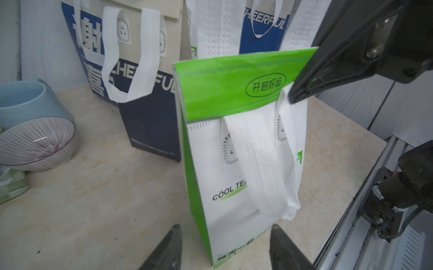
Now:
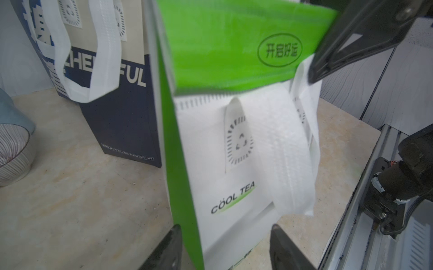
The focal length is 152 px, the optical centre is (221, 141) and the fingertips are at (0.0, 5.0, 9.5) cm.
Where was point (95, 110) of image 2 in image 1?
[130, 109]
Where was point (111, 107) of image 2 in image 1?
[144, 107]
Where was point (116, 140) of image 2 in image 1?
[144, 136]
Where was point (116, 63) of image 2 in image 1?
[152, 74]
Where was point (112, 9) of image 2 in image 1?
[158, 32]
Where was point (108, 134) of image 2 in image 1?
[138, 130]
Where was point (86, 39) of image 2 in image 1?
[131, 53]
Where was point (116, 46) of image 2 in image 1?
[155, 61]
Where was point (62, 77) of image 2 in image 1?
[107, 81]
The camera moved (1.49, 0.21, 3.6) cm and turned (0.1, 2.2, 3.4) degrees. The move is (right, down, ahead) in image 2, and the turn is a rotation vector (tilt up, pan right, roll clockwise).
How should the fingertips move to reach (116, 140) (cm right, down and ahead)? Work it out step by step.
In image 1: (144, 136)
Lens distortion: small
Without the rotation = (144, 136) rotated by (-0.1, -2.2, -3.4) degrees = (136, 141)
Parallax in x = 136 - 116 = 20 px
Pixels from centre = 136 - 221 = -85 px
Depth = (focal length · move right - pixels from centre · move ahead) / parallax = (152 · 1.49 - (-85) · 3.6) / 20 = (226.48 - (-306)) / 20 = 532.48 / 20 = 26.6 cm
Right of the camera = (x - centre x) · depth / focal length = (116 - 221) · 26.6 / 152 = -18.4 cm
Down from the camera = (y - centre y) · depth / focal length = (140 - 141) · 26.6 / 152 = -0.2 cm
From the fingertips = (right, down, depth) - fingertips = (-18.4, -0.2, 26.6) - (0.0, 5.0, 9.5) = (-18.4, -5.2, 17.1) cm
Would closing now pinch that exact spot? no
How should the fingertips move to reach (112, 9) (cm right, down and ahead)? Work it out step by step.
In image 1: (158, 32)
Lens distortion: small
Without the rotation = (158, 32) rotated by (-0.1, -2.2, -3.4) degrees = (145, 35)
Parallax in x = 145 - 112 = 33 px
Pixels from centre = 145 - 221 = -76 px
Depth = (focal length · move right - pixels from centre · move ahead) / parallax = (152 · 1.49 - (-76) · 3.6) / 33 = (226.48 - (-273.6)) / 33 = 500.08 / 33 = 15.2 cm
Right of the camera ≈ -11.0 cm
Down from the camera ≈ -12.5 cm
From the fingertips = (right, down, depth) - fingertips = (-11.0, -12.5, 15.2) - (0.0, 5.0, 9.5) = (-11.0, -17.5, 5.7) cm
Would closing now pinch that exact spot? no
